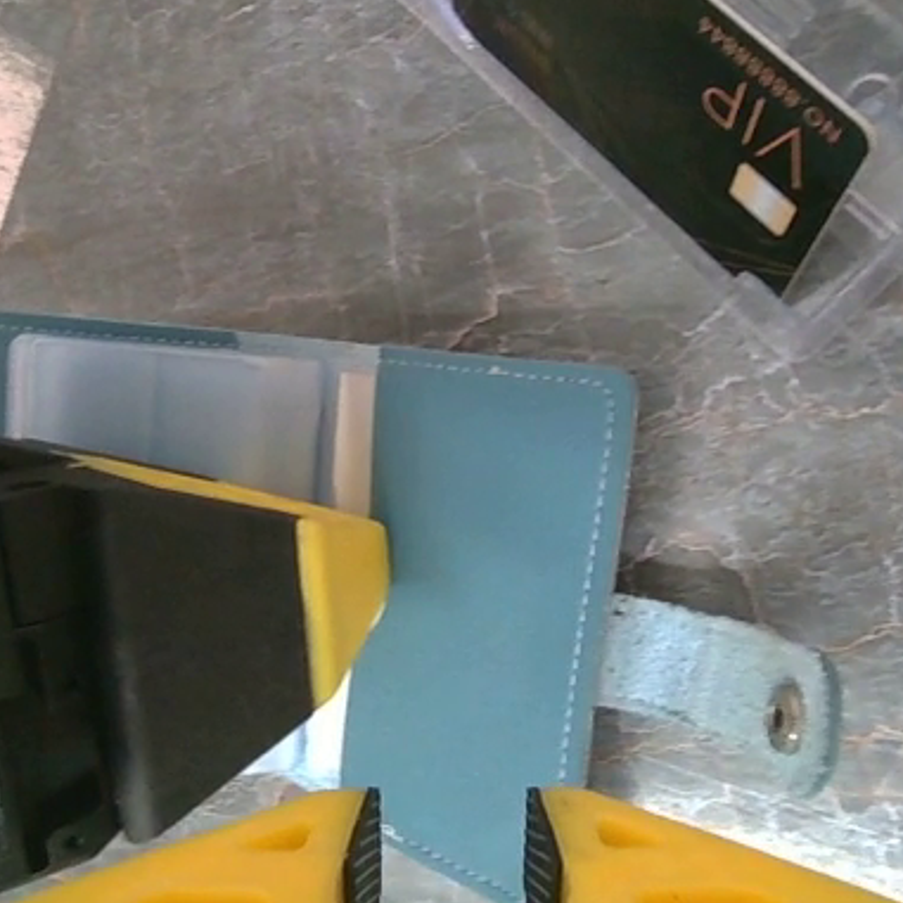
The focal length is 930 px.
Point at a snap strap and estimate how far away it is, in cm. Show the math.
Location: (728, 688)
Edge pixels: (608, 638), (837, 736)
Size in pixels = √((837 - 608)² + (736 - 638)²) = 249 px
Physical size ≈ 4.3 cm
Depth = focal length × physical size / size in pixels = 930 × 4.3 / 249 = 16.1 cm
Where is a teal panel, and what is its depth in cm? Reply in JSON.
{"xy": [479, 607], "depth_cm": 18.3}
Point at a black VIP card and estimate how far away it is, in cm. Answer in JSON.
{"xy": [655, 86], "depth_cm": 14.2}
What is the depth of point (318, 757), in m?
0.20
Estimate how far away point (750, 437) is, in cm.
17.0
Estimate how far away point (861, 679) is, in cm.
16.6
